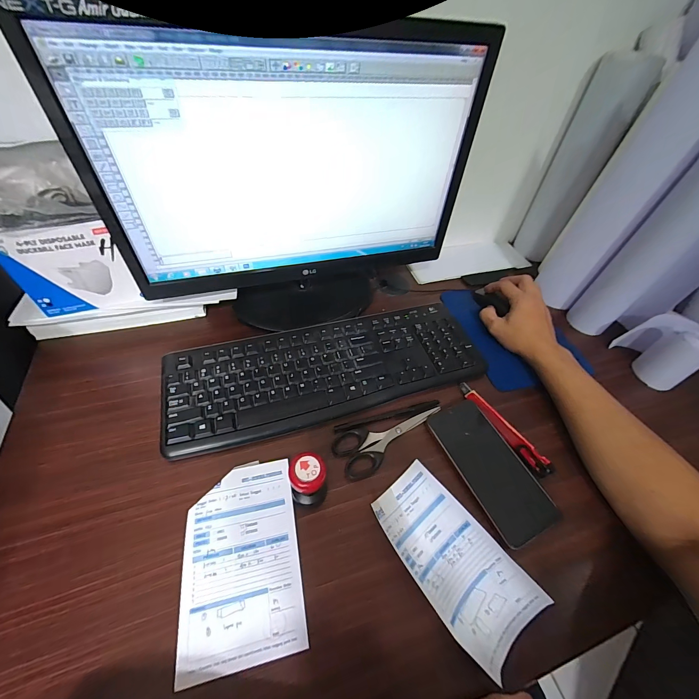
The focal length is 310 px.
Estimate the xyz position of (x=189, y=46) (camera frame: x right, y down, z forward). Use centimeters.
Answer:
(-13.5, -25.6, 26.4)

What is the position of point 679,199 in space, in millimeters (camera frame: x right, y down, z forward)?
(427, -194, 404)

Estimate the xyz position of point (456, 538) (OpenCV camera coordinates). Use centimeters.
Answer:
(11.1, 19.6, 32.3)

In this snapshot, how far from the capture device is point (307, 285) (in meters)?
0.549

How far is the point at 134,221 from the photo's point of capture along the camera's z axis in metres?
0.342

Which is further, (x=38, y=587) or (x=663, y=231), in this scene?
(x=663, y=231)

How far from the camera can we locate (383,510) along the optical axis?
1.109 ft

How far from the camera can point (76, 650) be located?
10.23 inches

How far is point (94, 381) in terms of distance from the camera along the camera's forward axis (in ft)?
1.410

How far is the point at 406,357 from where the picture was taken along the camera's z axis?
454 millimetres

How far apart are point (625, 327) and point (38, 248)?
84.4cm

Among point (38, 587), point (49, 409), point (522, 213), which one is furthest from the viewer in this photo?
point (522, 213)

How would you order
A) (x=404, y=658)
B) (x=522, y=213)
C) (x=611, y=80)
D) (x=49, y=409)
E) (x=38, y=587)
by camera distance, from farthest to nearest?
(x=522, y=213) > (x=611, y=80) > (x=49, y=409) > (x=38, y=587) > (x=404, y=658)

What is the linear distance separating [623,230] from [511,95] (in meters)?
0.265

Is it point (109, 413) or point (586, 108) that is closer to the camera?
point (109, 413)

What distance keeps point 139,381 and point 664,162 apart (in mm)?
755

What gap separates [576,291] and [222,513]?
0.640 meters

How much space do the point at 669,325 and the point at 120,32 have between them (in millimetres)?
724

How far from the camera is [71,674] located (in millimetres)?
250

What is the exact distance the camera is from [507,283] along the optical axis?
51.4cm

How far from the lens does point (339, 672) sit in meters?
0.254

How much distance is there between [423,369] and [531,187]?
1.526 feet

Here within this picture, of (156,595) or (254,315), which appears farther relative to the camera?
(254,315)
